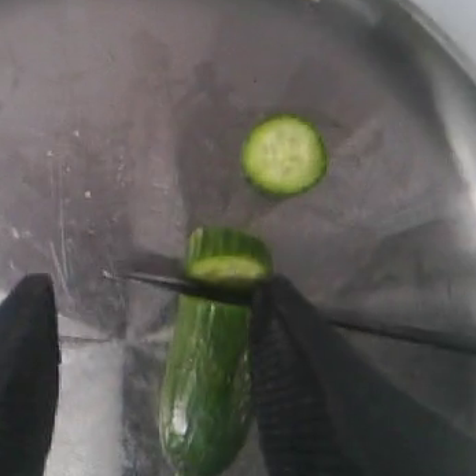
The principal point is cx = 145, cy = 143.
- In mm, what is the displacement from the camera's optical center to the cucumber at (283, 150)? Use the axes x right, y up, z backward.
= (41, -2, -200)
